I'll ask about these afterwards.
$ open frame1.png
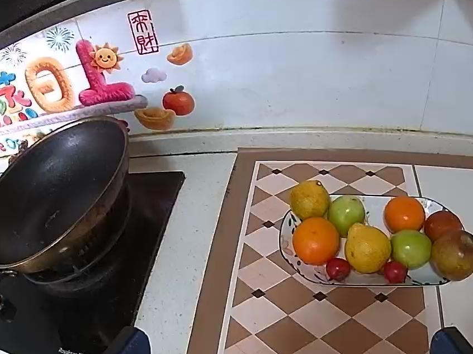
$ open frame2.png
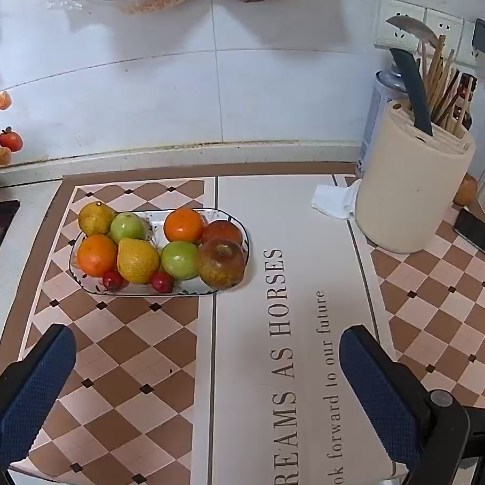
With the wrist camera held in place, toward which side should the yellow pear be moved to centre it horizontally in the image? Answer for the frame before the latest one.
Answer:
left
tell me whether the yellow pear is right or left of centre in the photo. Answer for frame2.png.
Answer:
left
